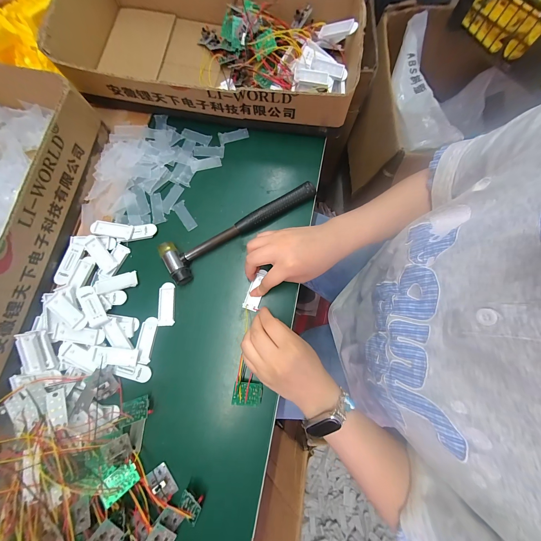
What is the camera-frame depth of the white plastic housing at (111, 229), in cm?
32.6
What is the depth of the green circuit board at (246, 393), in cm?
28.2
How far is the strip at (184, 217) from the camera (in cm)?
34.5
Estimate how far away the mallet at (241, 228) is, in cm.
33.1
